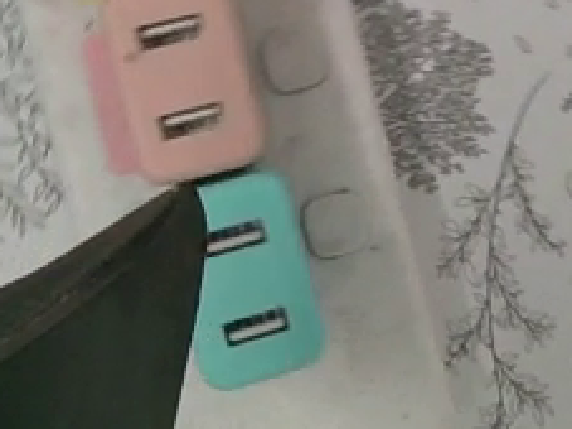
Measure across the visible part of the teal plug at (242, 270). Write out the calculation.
Actual span ~ 4.2 cm
Endpoints: (221, 181), (269, 380)
Apparent span = sqrt((269 - 221)**2 + (380 - 181)**2) = 205 px
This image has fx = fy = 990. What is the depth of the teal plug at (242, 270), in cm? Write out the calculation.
Depth = focal length * actual span / apparent span = 990 * 4.2 / 205 = 20.3 cm
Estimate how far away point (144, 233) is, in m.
0.123
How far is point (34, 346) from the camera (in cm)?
8.8
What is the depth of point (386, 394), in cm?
24.4
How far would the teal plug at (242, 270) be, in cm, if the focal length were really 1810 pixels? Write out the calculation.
Depth = focal length * actual span / apparent span = 1810 * 4.2 / 205 = 37.1 cm
